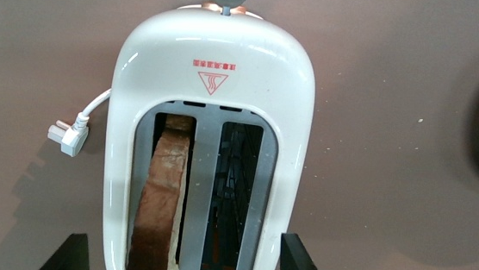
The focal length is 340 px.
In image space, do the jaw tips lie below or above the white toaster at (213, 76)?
below
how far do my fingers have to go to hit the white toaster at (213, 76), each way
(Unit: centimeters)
1.4 centimetres right, 8.2 centimetres up and 3.4 centimetres forward
